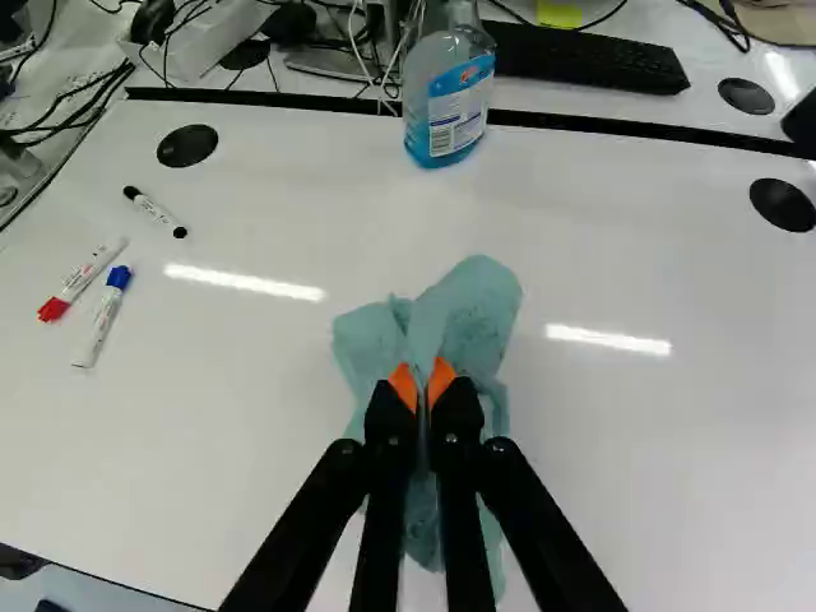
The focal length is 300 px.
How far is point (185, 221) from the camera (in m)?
0.395
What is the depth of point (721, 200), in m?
0.386
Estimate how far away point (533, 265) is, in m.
0.357
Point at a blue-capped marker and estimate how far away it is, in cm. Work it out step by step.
Position in the image: (120, 274)
Opposite edges: (82, 366), (124, 265)
Span in pixels = sqrt((124 - 82)^2 + (366 - 265)^2) = 109 px
Actual span: about 12.0 cm
Depth = focal length * actual span / span in pixels = 300 * 12.0 / 109 = 33.0 cm
